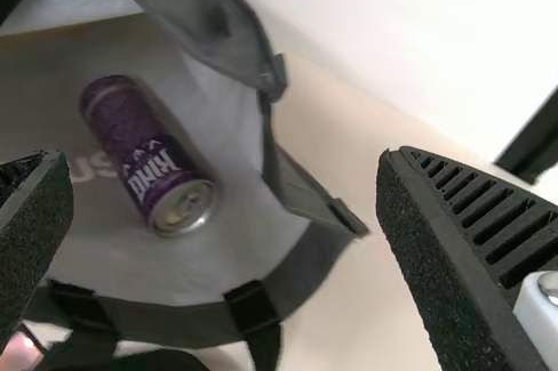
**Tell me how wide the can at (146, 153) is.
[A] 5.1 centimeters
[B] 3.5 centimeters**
[A]

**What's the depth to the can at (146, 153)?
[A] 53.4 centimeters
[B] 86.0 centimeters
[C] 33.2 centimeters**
[C]

